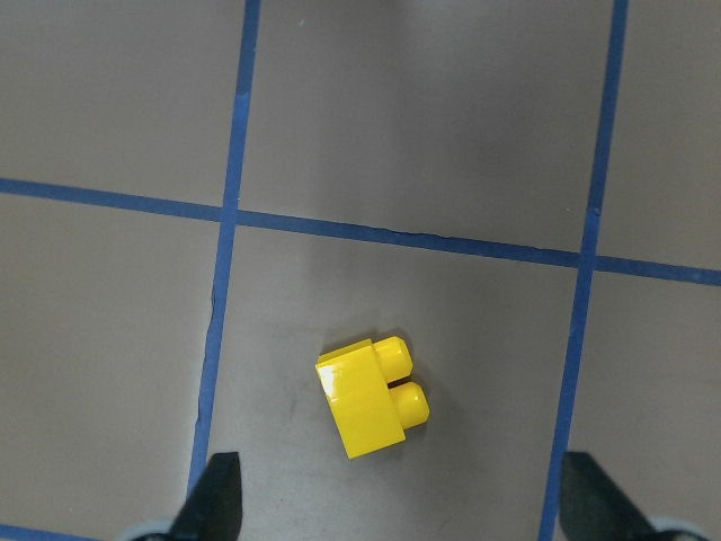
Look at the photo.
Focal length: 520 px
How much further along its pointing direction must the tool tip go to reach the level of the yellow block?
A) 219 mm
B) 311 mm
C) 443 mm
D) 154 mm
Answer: D) 154 mm
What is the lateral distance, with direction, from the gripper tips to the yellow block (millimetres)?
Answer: Left: 8 mm
